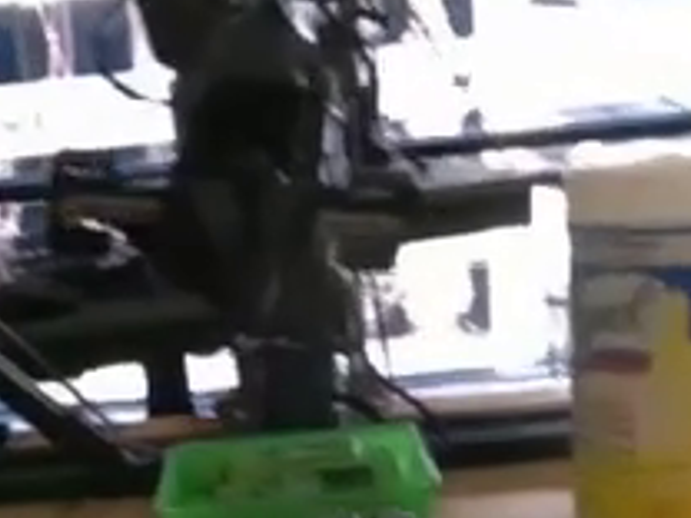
In this picture, how far from the camera is the point at (496, 41), in m?
approximately 3.61 metres
In this picture, how far from the camera is the point at (589, 1), in m?
approximately 3.60 metres
Could you figure out which of the point at (21, 141) and the point at (164, 373) is farther away?
the point at (21, 141)
How far does the camera sit from the point at (257, 157), in m?
approximately 0.56 metres
Say how far the point at (21, 141) is from the point at (589, 1). Measure in m.
approximately 1.88 metres
the depth at the point at (430, 144), in m?
approximately 3.66 metres
How much distance separates the camera from the point at (24, 267), in m?
approximately 1.15 metres
